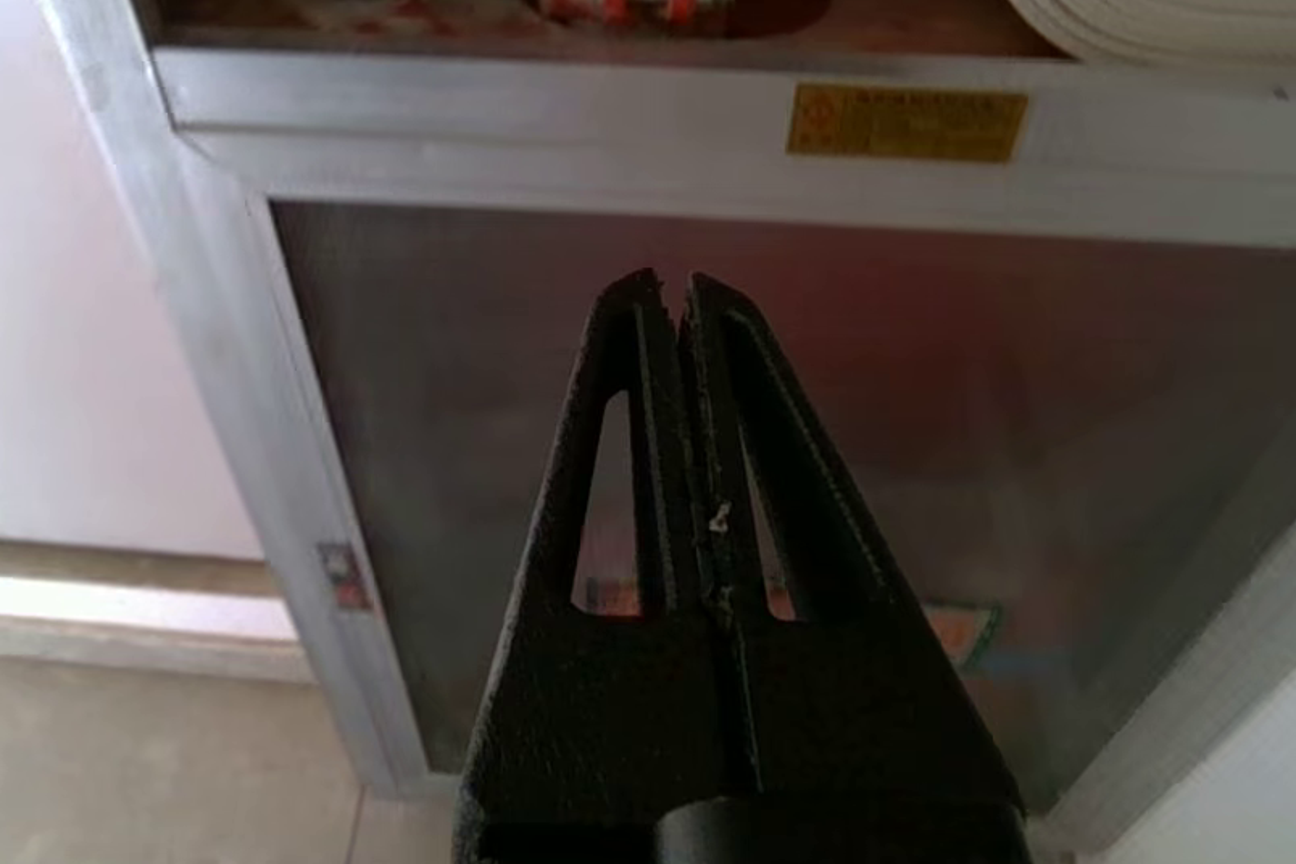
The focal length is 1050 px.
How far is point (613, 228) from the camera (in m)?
0.483
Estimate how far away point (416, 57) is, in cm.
42.9
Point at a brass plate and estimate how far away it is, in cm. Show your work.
Location: (905, 123)
Edges: (791, 118), (1020, 128)
Size in the image = sqrt((1020 - 791)^2 + (128 - 118)^2) = 229 px
Actual size ≈ 9.2 cm
Distance = focal length * actual size / size in the image = 1050 * 9.2 / 229 = 42.2 cm
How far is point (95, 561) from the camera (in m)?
1.154
